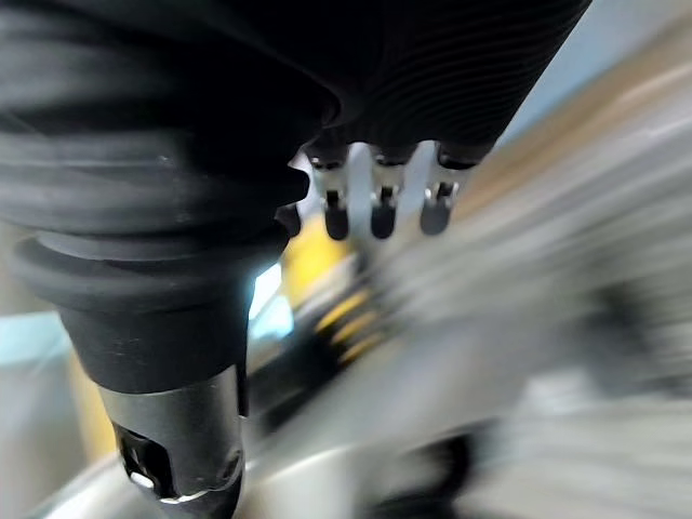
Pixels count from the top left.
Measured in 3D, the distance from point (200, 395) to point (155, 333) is 20 mm.
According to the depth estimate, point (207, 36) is 38 mm from the camera.
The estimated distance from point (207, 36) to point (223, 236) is 33 mm.
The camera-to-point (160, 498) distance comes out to 116 mm.
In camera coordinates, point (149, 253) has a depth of 61 mm.
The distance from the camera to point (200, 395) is 81 mm.
